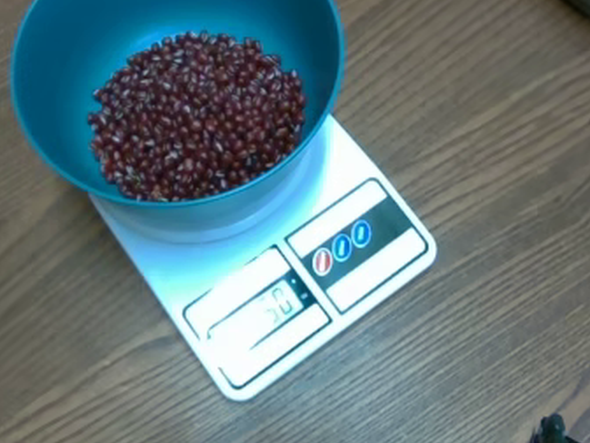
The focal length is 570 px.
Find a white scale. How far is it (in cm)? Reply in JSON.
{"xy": [262, 287], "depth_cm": 33.0}
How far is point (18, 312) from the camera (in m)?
0.353
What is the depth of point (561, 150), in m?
0.368
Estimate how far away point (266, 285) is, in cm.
33.0
